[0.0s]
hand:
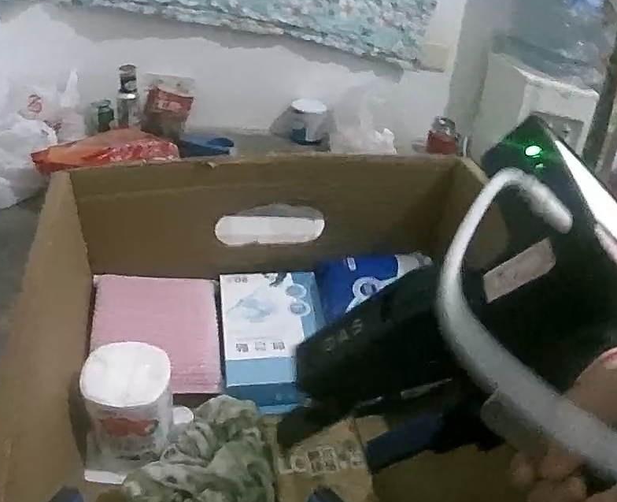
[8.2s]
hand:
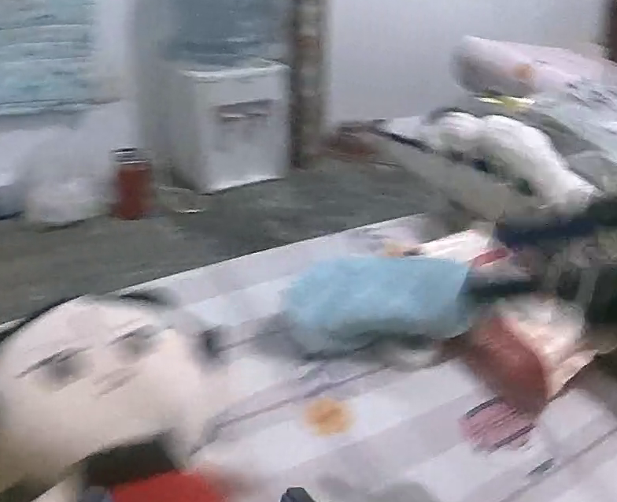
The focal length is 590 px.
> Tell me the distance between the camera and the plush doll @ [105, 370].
27.9 cm, roughly.
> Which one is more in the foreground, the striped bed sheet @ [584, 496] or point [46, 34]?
I'd say the striped bed sheet @ [584, 496].
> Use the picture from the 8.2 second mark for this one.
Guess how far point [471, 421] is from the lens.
I'd say 39.1 cm.
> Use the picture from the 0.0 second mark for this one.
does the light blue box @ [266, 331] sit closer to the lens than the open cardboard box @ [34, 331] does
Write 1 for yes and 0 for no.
0
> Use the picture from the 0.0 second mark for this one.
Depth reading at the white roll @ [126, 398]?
Its depth is about 27.0 cm.
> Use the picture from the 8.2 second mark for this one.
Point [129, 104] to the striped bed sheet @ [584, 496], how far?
About 151.9 cm, straight-line.
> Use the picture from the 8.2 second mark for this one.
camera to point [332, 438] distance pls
37.1 cm, roughly.
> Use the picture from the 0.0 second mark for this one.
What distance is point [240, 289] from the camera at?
The depth is 41.2 cm.
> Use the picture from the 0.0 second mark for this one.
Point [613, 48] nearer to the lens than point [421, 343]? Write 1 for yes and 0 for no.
0
